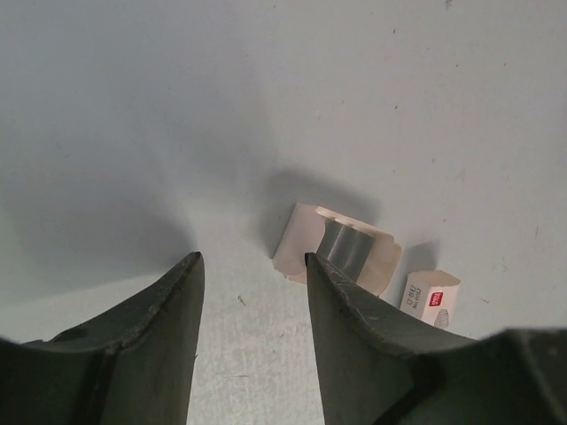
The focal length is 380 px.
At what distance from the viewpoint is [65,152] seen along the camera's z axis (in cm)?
11.5

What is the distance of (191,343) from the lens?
11.4 cm

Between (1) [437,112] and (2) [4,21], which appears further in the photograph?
(1) [437,112]

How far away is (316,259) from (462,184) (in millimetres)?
140

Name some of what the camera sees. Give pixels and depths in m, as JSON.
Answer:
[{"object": "open white box", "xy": [292, 243], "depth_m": 0.165}]

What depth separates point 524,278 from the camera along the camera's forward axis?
1.012 ft

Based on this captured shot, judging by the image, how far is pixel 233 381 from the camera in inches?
7.02

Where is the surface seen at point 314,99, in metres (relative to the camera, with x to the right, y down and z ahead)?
(0.013, -0.047, 0.159)

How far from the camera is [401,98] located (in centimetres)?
18.5

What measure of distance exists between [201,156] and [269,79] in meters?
0.040

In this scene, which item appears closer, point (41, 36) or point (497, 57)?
point (41, 36)

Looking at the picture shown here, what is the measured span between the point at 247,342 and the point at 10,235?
0.108 m

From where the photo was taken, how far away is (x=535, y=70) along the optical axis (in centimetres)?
23.7

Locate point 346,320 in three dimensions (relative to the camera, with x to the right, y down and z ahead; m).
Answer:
(0.014, 0.023, 0.084)

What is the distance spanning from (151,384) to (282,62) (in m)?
0.121

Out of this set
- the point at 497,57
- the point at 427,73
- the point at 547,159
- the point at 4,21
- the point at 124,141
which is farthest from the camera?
the point at 547,159

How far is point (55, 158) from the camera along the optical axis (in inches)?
4.48

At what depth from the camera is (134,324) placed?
0.077m
